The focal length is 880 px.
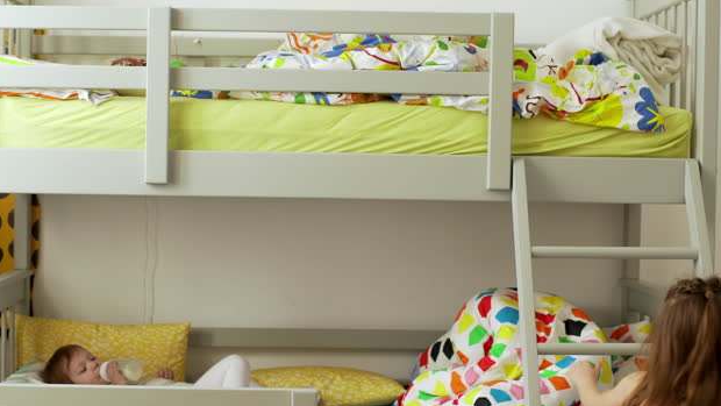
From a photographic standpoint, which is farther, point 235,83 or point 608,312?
point 608,312

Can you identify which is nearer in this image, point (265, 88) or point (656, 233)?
point (265, 88)

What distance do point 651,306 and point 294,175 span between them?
1.34 m

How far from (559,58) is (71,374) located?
1.77 meters

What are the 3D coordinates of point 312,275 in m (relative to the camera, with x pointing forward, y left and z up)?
(3.14, 0.17, -0.26)

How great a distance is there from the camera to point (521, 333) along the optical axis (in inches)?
87.7

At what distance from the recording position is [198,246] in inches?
123

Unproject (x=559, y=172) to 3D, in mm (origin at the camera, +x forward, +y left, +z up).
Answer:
(2393, -537, 81)

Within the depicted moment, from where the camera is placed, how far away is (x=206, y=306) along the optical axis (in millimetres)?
3123

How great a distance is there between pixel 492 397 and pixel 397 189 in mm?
603

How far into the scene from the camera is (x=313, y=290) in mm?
3138

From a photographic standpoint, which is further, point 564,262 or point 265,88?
point 564,262

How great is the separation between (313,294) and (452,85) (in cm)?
110

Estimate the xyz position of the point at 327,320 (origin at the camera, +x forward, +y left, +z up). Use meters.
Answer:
(3.14, 0.12, -0.42)

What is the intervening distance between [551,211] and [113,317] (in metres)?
1.60

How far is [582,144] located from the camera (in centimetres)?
241

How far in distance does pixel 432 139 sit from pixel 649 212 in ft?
3.96

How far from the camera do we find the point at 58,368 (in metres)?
2.68

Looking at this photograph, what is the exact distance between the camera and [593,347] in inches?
87.2

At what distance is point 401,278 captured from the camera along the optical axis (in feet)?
10.3

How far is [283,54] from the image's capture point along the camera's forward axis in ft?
8.34
